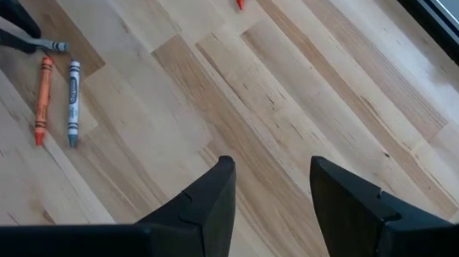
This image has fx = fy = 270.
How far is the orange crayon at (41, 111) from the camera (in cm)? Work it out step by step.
Actual span: about 9.2 cm
Edge pixels: (38, 145), (47, 57)
Apparent span = sqrt((47 - 38)^2 + (145 - 57)^2) = 88 px
Distance = focal length * actual span / apparent span = 270 * 9.2 / 88 = 28.2 cm
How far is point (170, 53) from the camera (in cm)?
30.3
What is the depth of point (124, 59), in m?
0.30
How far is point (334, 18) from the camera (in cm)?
32.6
